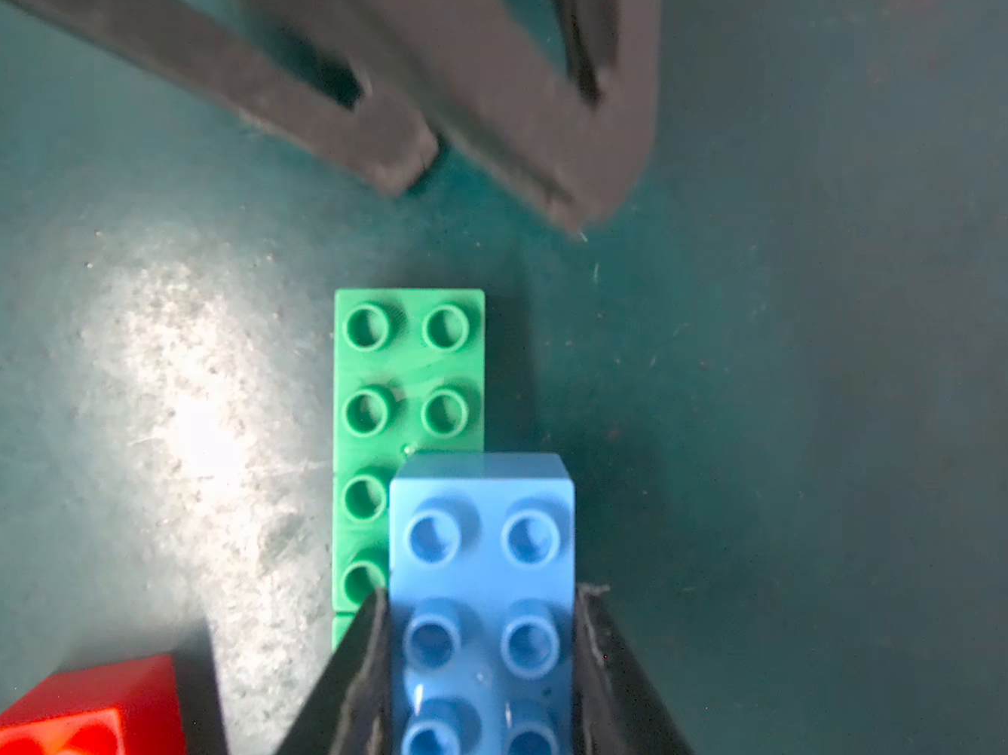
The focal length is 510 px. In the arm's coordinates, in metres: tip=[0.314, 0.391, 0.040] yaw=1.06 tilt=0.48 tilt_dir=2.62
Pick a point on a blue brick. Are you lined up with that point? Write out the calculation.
Blue brick: pixel (483, 521)
Going straight down, the gripper lands at: (485, 629)
Gap right in the image ≈ -0.002 m
Gap up in the image ≈ 0.023 m
Image right, in the arm's axes = (cos(yaw), sin(yaw)) = (cos(1.06), sin(1.06)) = (0.489, 0.872)
Image up, in the arm's axes = (-sin(yaw), cos(yaw)) = (-0.872, 0.489)
Move = gap right · image right + gap up · image up = -0.002 · (0.489, 0.872) + 0.023 · (-0.872, 0.489) = (-0.021, 0.010) m
Target = tip + move = (0.314, 0.391) + (-0.021, 0.010) = (0.293, 0.401) m
Length of the move = √((-0.021)² + 0.010²) = 0.023 m
Lined up (within 0.02 m)? 0.023 ≥ 0.02, so no
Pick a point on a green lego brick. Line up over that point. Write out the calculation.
Green lego brick: pixel (408, 335)
Going straight down, the gripper lands at: (485, 629)
Gap right in the image ≈ -0.016 m
Gap up in the image ≈ 0.052 m
Image right, in the arm's axes = (cos(yaw), sin(yaw)) = (cos(1.06), sin(1.06)) = (0.489, 0.872)
Image up, in the arm's axes = (-sin(yaw), cos(yaw)) = (-0.872, 0.489)
Move = gap right · image right + gap up · image up = -0.016 · (0.489, 0.872) + 0.052 · (-0.872, 0.489) = (-0.053, 0.011) m
Target = tip + move = (0.314, 0.391) + (-0.053, 0.011) = (0.261, 0.402) m
Length of the move = √((-0.053)² + 0.011²) = 0.054 m
Lined up already (within 0.02 m)? 0.054 ≥ 0.02, so no
